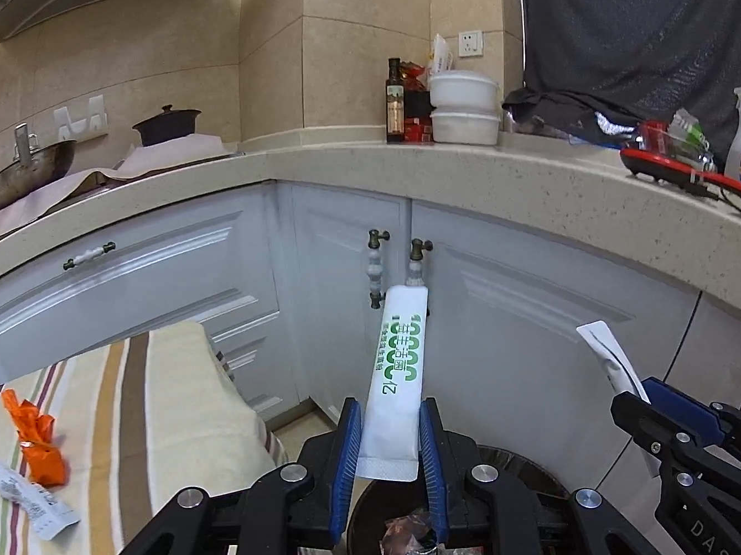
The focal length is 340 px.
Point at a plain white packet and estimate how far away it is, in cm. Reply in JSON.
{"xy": [388, 448], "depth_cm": 11.6}
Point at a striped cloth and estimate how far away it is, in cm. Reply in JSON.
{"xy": [151, 418], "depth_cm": 23.3}
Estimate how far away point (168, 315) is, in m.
0.605
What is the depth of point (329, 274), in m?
0.618
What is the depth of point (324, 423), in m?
1.008
